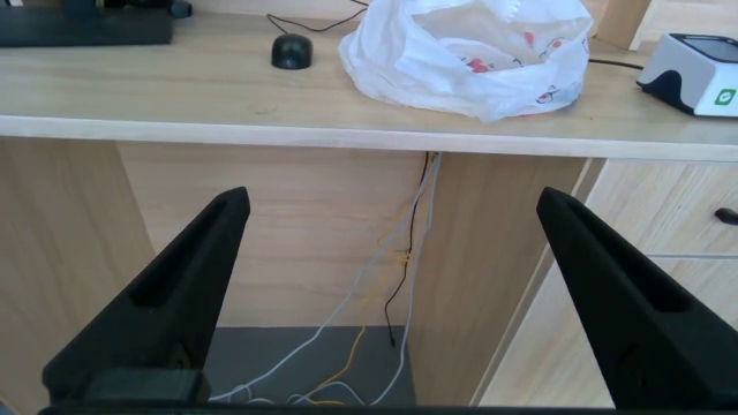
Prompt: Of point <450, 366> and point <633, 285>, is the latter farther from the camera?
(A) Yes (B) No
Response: (B)

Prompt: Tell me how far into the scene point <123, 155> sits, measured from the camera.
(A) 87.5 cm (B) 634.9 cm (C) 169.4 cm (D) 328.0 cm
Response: (A)

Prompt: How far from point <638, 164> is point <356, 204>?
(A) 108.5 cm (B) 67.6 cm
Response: (B)

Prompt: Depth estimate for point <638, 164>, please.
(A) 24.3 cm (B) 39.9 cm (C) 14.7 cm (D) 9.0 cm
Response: (B)

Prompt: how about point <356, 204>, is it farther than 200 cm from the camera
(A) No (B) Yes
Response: (A)

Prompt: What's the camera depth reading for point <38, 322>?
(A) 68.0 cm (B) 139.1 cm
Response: (A)

